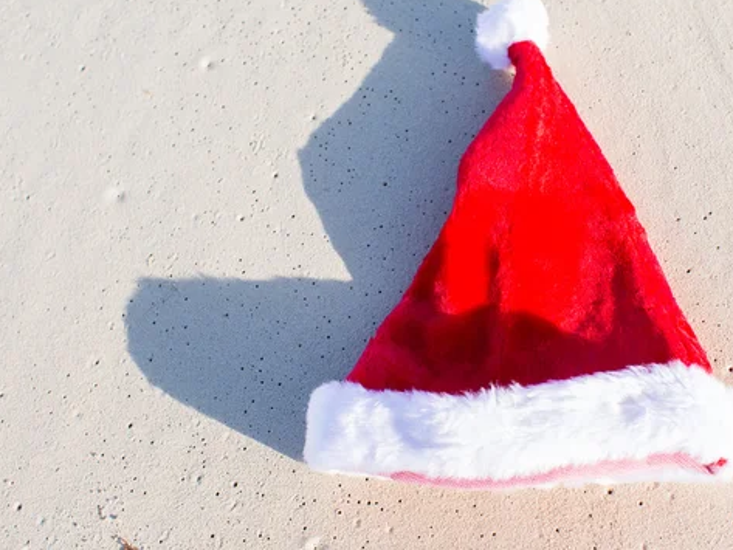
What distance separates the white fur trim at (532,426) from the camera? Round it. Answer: The distance between the lens and the white fur trim at (532,426) is 25 inches.
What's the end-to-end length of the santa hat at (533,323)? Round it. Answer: At full length, the santa hat at (533,323) measures close to 13 inches.
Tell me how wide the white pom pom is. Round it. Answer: The white pom pom is roughly 2 inches across.
